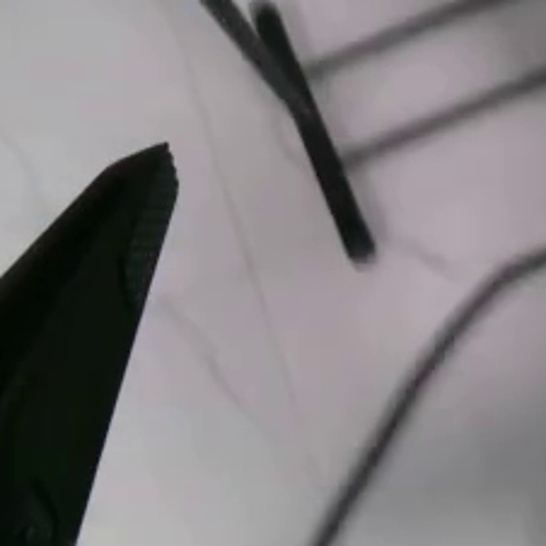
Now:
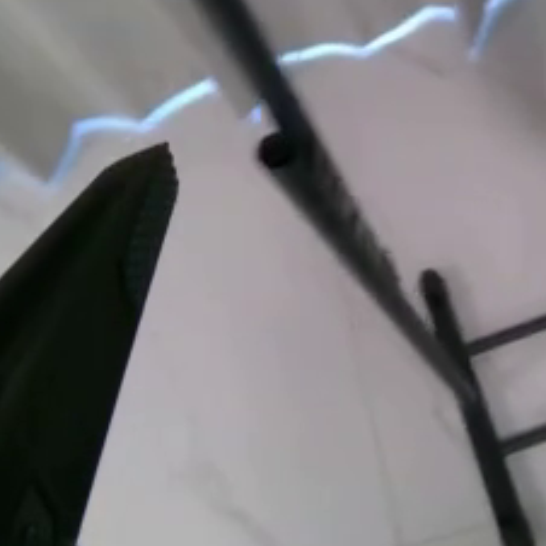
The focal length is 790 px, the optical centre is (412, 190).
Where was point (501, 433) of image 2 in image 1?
[340, 153]
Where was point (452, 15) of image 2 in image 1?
out of view
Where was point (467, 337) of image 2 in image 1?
[304, 64]
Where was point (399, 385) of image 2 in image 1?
[240, 117]
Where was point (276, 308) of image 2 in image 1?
[106, 52]
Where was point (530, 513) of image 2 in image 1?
[371, 223]
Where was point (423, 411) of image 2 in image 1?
[266, 139]
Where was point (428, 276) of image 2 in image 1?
[261, 8]
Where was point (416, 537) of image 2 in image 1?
[266, 254]
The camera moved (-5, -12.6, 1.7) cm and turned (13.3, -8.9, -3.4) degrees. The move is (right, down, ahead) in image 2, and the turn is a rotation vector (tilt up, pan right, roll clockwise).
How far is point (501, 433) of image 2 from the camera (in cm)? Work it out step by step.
Same point in image 1: (340, 153)
Lens distortion: small
Corrected for the turn = (340, 153) rotated by (-13.3, 8.9, 3.4) degrees = (460, 338)
Shift in y = 338 − 433 = -95 px
Pixels from centre = 338 − 190 = 148 px
Depth = (focal length × move down − pixels from centre × move ahead) / shift = (790 × (-12.6) − 148 × 1.7) / (-95) = (-9954 − 251.6) / (-95) = -10205.6 / (-95) = 107.4 cm
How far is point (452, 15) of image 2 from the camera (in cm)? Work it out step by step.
Same point in image 1: out of view, so can't triangulate
Estimated depth ≈ 131.8 cm
